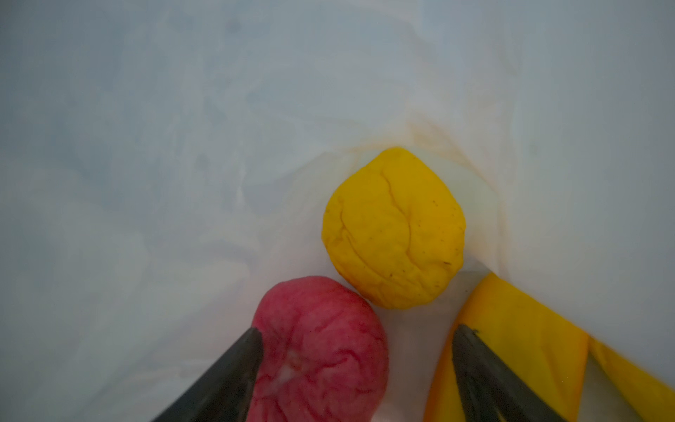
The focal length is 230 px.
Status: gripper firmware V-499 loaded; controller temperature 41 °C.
The point seen at (183, 146), left or right of the fingertips, and how much? Answer: Something like 0.17 m left.
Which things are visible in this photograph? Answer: A round yellow object, a rounded pink-red object, a flat-sided yellow-orange item, a pale sheet and two dark gripper fingers are visible.
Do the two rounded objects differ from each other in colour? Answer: Yes, they differ.
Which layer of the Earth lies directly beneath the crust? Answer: The mantle
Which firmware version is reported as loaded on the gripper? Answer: The reported gripper firmware version is V-499.
After a 0.05 m push forward along its pointing axis, is the end effector still shy of the round yellow fruit seen at (394, 226)? Yes or no? Answer: no
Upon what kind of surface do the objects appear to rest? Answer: A pale, wrinkled sheet
